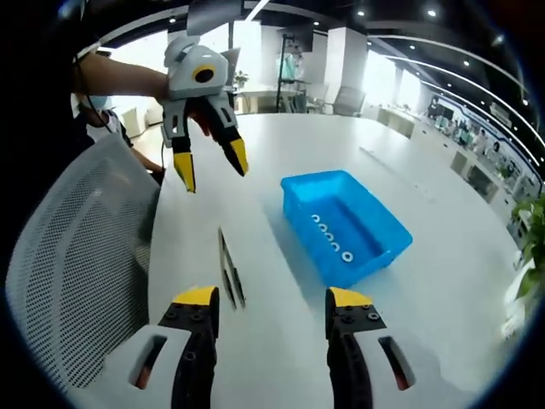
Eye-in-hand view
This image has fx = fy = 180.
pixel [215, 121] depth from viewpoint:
212 millimeters
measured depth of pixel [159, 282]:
173 millimeters
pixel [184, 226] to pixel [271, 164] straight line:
229 millimeters
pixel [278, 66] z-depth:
1630 millimeters
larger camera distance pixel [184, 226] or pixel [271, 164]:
pixel [271, 164]
